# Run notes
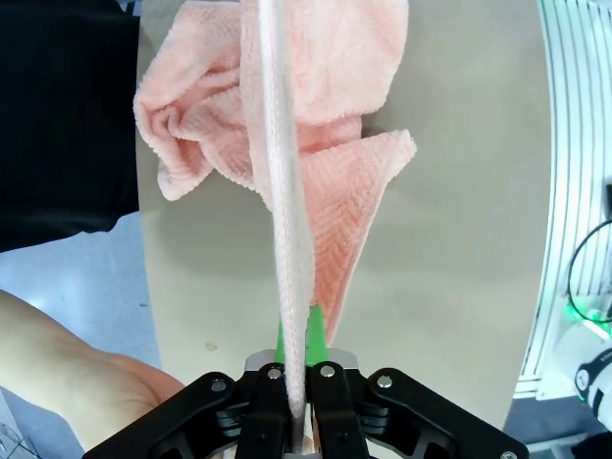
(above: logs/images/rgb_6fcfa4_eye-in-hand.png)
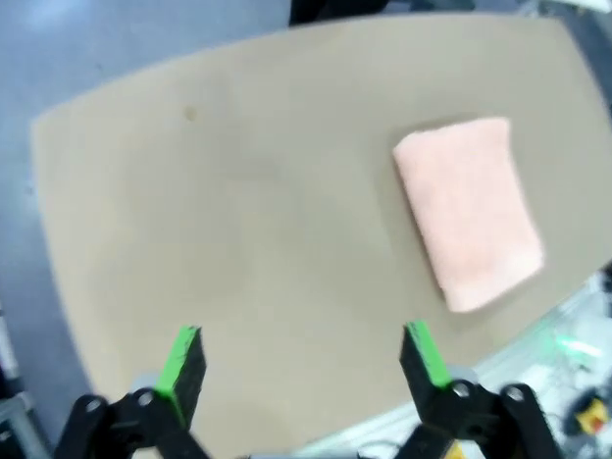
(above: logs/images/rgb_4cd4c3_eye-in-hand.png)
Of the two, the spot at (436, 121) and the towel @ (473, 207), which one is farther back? The spot at (436, 121)
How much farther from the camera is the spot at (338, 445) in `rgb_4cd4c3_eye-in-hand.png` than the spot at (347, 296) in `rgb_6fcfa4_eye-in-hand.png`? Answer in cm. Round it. 12 cm
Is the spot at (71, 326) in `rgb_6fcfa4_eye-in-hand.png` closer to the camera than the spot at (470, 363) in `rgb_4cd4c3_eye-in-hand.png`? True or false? False
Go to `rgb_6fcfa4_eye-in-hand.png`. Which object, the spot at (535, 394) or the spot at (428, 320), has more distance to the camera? The spot at (535, 394)
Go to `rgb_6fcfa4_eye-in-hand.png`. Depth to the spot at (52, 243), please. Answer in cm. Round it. 166 cm
